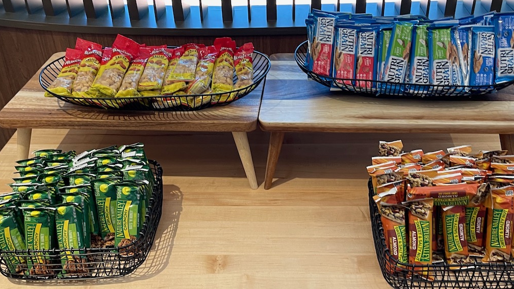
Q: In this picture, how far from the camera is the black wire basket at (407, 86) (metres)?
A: 1.50 meters
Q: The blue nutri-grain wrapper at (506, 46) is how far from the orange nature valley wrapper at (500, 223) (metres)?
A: 0.39 meters
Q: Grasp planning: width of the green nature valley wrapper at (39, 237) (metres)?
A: 0.05 meters
